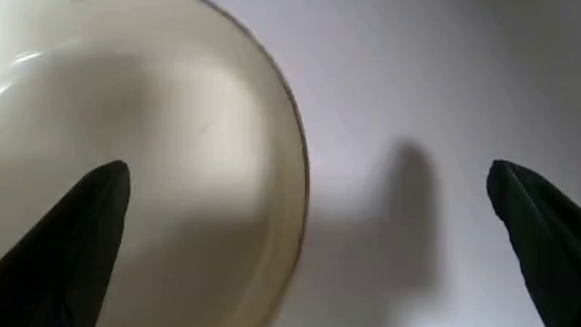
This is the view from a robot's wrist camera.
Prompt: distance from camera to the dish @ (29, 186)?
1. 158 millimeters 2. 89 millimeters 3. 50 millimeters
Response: 1.

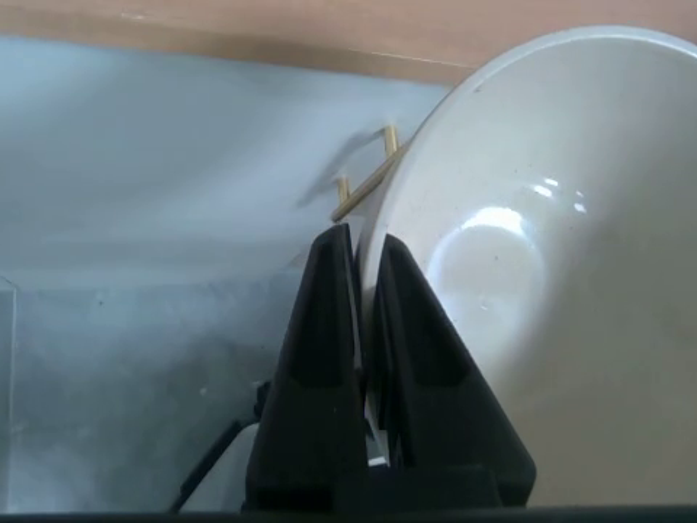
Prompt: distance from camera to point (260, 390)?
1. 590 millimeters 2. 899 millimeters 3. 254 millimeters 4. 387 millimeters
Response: 2.

